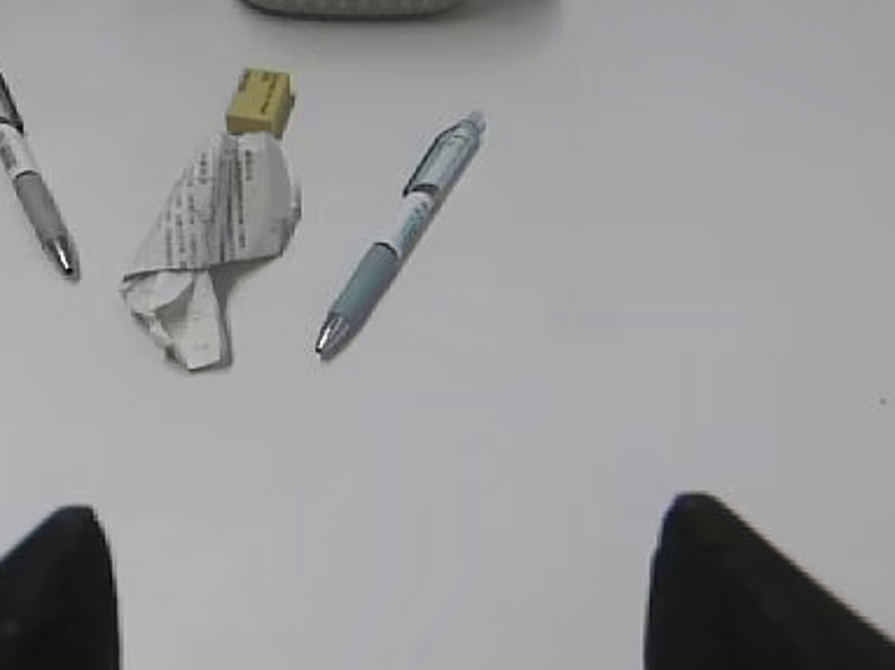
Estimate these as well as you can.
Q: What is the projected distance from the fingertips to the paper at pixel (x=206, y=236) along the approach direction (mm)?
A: 298 millimetres
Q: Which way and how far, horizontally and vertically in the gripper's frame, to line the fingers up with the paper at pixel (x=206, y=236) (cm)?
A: Left: 6 centimetres, down: 6 centimetres
